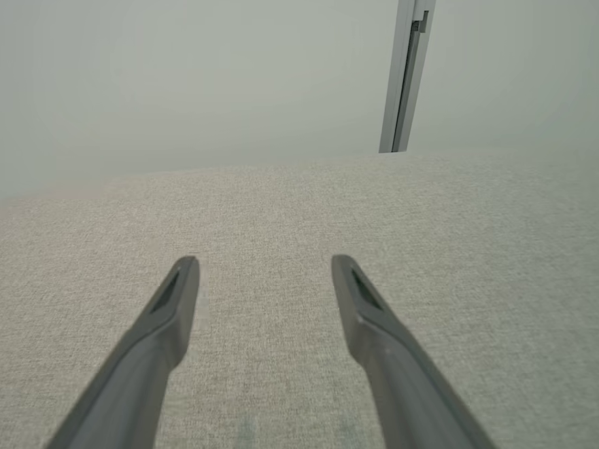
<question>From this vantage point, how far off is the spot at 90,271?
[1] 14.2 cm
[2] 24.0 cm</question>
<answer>2</answer>
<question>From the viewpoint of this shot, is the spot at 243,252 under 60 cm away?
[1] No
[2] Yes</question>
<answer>2</answer>
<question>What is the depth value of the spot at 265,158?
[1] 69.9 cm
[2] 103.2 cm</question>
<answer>1</answer>
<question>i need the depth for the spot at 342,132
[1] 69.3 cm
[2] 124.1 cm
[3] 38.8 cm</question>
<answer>1</answer>
